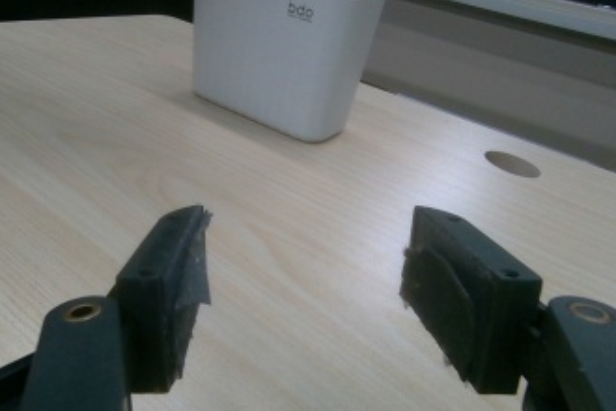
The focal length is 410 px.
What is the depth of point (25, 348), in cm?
14.9
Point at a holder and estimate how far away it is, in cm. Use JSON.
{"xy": [286, 53], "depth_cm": 30.0}
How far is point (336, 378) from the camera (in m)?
0.161
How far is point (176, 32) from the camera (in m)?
0.529
